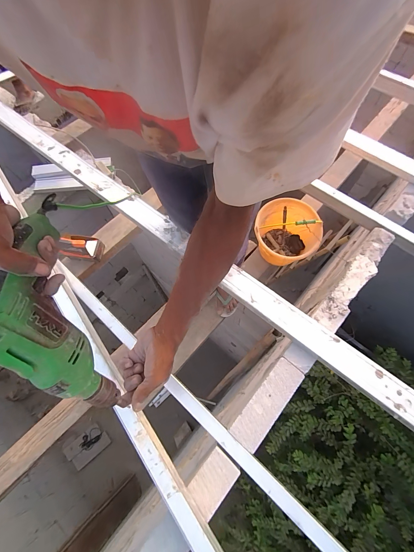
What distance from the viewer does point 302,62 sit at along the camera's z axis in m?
0.140

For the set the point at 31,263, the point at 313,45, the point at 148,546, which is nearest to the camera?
the point at 313,45

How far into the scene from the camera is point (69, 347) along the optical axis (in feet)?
1.064

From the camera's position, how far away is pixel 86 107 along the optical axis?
28.3 centimetres

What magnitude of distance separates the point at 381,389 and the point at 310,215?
76.2 centimetres

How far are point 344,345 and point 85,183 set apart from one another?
3.242 feet

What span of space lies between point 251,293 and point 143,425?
420 millimetres

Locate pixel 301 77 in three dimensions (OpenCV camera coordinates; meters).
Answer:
(0.054, -0.113, 0.144)

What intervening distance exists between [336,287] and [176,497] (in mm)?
653

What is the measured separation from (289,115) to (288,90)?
0.016m

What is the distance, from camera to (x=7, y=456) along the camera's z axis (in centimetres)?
100.3

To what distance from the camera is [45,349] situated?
0.975 feet

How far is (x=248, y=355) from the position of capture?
5.182 feet

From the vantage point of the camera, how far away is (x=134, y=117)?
281mm

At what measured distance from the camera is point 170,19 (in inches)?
6.29

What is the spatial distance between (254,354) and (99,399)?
4.198 ft

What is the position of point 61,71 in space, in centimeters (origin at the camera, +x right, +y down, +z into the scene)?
(-13.3, -18.8, 23.8)

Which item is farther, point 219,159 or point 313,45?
point 219,159

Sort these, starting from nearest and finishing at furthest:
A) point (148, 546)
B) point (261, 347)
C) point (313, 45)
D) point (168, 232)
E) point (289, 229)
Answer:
point (313, 45) → point (148, 546) → point (168, 232) → point (289, 229) → point (261, 347)

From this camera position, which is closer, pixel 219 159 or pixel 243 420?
pixel 219 159

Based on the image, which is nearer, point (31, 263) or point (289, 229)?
point (31, 263)

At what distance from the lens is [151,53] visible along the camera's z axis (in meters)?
0.186

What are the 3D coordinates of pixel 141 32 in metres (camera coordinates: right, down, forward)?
(-0.044, -0.163, 0.172)
